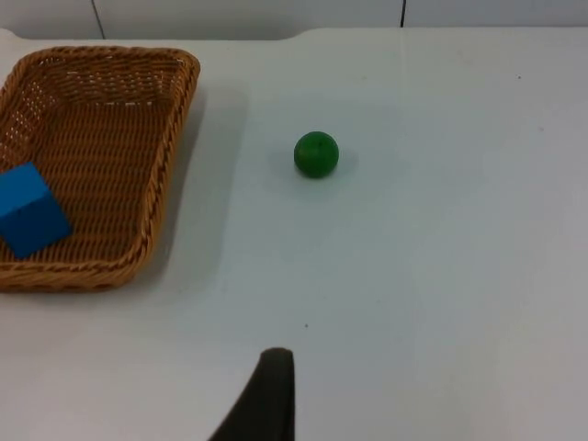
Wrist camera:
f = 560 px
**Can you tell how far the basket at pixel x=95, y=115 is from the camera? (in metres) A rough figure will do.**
Maybe 0.61 metres.

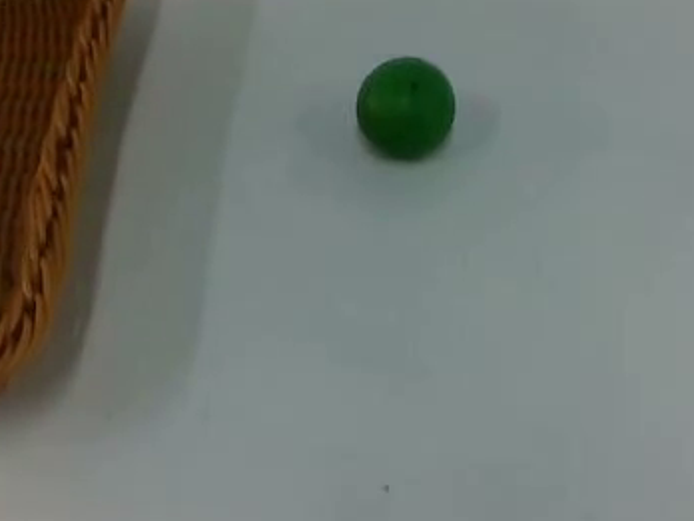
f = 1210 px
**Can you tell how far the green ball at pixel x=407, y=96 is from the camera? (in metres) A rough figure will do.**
Maybe 0.52 metres.

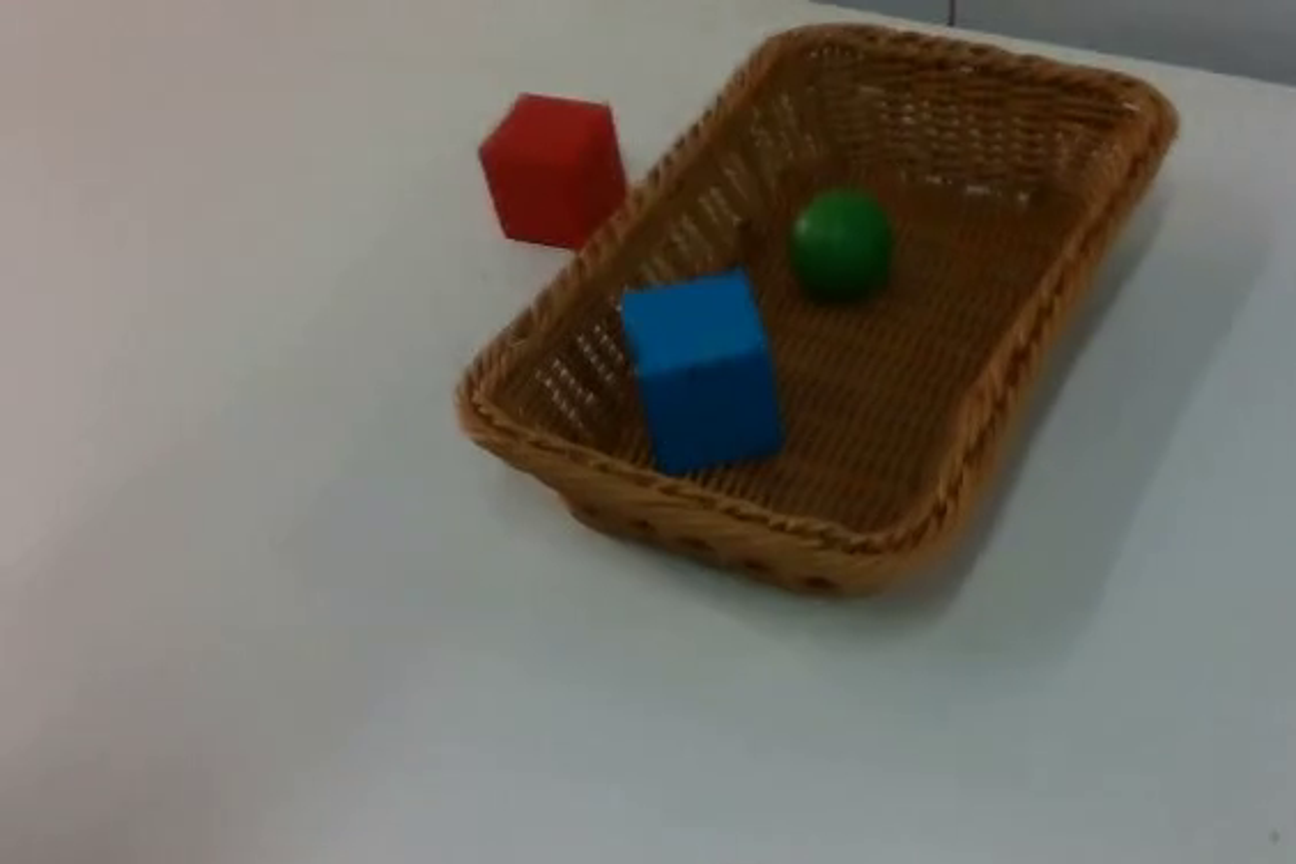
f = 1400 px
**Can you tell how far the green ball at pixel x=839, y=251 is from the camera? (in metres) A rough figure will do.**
Maybe 0.57 metres.

